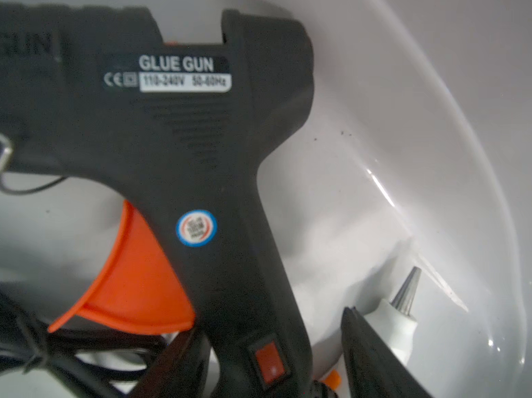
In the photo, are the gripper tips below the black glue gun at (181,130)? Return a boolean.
True
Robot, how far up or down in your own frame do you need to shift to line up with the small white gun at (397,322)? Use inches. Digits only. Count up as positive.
-0.9
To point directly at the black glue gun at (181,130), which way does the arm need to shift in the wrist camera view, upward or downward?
up
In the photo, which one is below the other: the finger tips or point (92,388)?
Point (92,388)
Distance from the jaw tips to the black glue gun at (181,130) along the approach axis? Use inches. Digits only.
0.3
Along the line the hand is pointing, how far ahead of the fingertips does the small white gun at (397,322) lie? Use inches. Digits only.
0.6
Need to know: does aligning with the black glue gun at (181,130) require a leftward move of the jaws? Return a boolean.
True
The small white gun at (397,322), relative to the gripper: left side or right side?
right
